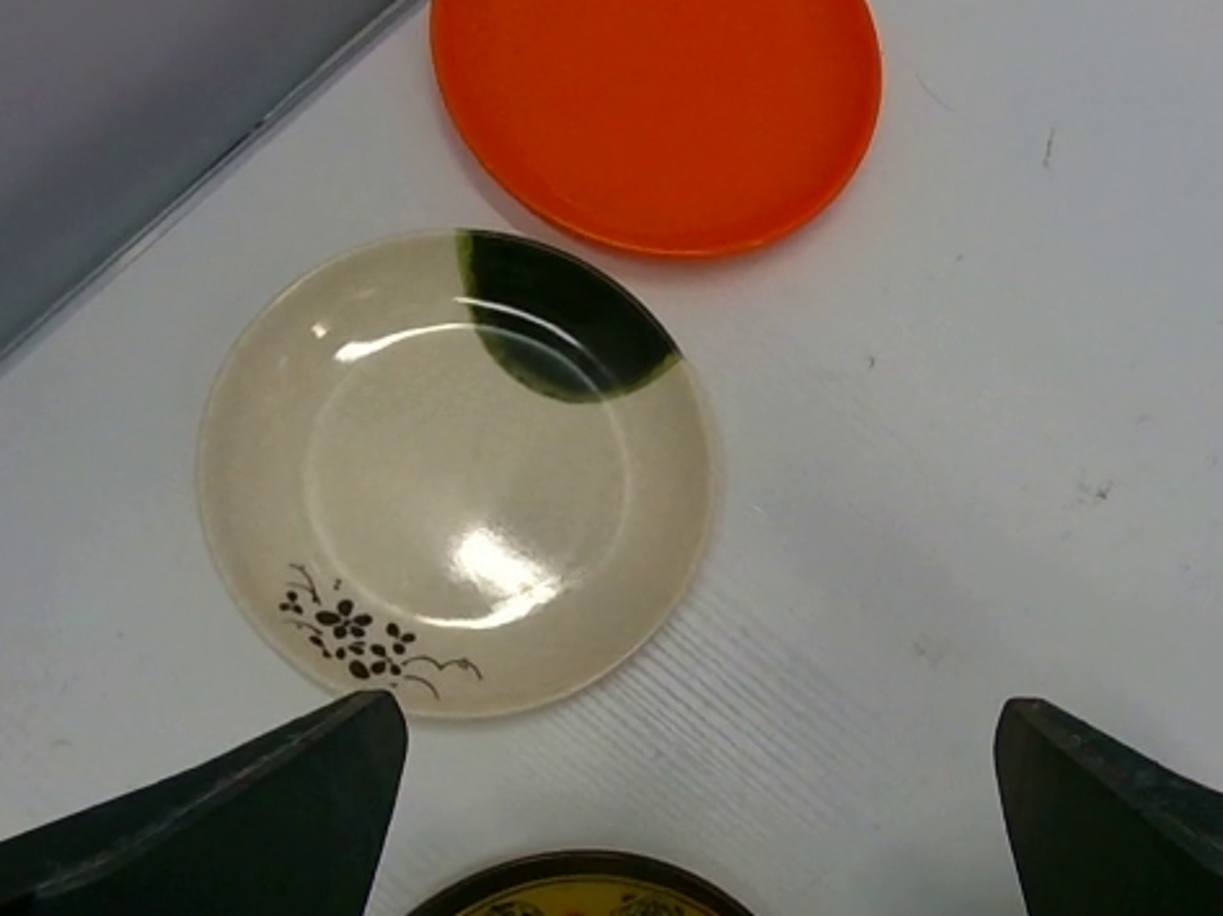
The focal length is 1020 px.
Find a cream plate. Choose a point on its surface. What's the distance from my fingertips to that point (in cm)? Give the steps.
Where the fingertips would meet: at (699, 713), depth ≈ 14.9 cm
Cream plate: at (458, 472), depth ≈ 31.4 cm
Forward = object depth − fingertip depth = 31.4 − 14.9 = 16.5 cm
Right of the fingertips ≈ -8.1 cm
Down from the fingertips ≈ -5.6 cm
Total distance = √(forward² + right² + down²) = √(16.5² + (-8.1)² + (-5.6)²) = 19.2 cm
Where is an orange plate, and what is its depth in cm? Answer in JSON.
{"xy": [658, 91], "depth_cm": 34.4}
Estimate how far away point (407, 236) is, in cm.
31.1
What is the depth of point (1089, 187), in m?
0.377
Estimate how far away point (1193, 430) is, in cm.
36.9
